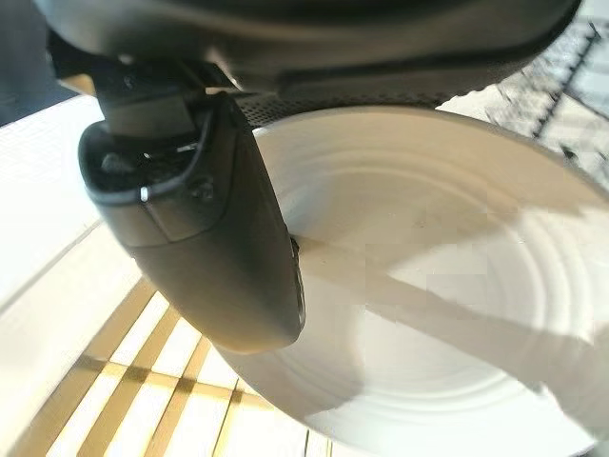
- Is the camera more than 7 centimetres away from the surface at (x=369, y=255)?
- yep
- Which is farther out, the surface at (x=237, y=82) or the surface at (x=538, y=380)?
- the surface at (x=538, y=380)
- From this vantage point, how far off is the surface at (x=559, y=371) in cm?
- 11.4 centimetres
